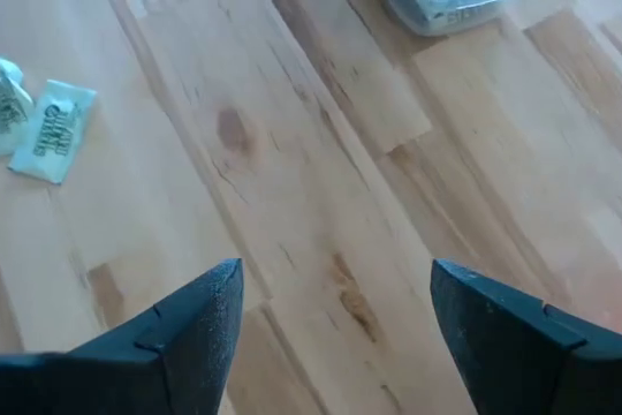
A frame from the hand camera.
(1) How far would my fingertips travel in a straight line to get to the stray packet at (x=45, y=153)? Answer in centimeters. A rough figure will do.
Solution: About 22 cm
